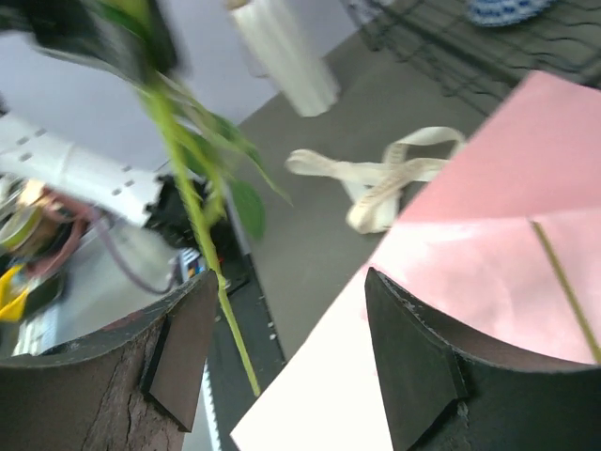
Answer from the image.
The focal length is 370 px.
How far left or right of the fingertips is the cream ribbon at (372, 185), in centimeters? 10.3 to the right
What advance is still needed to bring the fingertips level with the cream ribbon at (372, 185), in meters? 0.288
